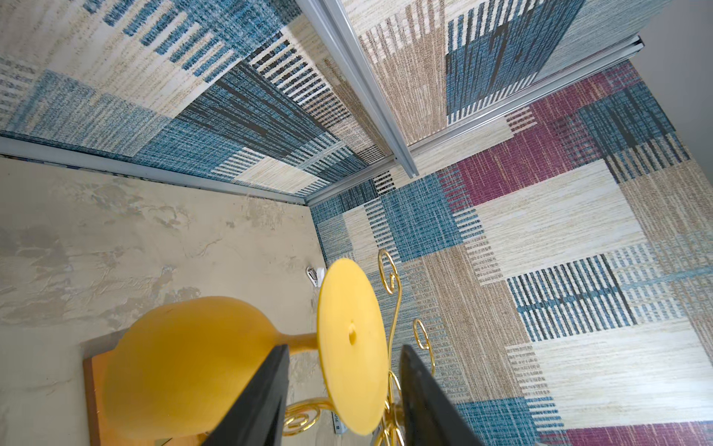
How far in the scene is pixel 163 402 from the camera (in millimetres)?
142

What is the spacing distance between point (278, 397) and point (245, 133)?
46.9cm

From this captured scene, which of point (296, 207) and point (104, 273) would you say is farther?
point (296, 207)

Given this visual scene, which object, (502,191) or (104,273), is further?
(502,191)

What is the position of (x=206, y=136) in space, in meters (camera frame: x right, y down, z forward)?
(-0.236, -0.128, 0.435)

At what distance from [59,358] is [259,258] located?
1.106 ft

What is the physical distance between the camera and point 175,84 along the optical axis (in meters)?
0.324

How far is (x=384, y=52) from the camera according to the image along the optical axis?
384 mm

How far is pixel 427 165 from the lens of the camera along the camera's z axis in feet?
2.570

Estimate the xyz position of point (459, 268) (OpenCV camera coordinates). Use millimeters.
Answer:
(346, 144, 731)

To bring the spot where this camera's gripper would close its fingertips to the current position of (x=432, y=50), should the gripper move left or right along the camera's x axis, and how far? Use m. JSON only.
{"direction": "right", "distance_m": 0.149}

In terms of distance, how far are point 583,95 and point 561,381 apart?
682mm

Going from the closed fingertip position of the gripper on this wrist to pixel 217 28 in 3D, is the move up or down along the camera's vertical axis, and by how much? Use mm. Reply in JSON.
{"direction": "up", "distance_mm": 246}

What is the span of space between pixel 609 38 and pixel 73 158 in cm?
104.0

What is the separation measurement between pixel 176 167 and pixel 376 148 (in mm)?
492

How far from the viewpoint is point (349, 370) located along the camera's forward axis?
0.116 m

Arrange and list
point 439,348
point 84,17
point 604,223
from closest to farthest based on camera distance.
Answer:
point 84,17 < point 604,223 < point 439,348

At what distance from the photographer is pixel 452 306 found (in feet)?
2.417

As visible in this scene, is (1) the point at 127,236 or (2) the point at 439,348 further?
(2) the point at 439,348

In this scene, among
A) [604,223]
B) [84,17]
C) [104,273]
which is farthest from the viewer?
[604,223]

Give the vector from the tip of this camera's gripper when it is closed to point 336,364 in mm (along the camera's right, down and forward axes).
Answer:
(-2, 10, 15)

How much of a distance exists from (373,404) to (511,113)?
81.8cm

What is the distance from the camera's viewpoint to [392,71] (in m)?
0.432

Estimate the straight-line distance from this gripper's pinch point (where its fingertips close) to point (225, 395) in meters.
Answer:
0.089

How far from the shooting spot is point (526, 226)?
669 mm

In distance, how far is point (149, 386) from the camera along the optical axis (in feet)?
0.474

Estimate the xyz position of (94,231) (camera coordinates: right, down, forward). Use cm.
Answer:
(-32.5, 2.0, 32.8)
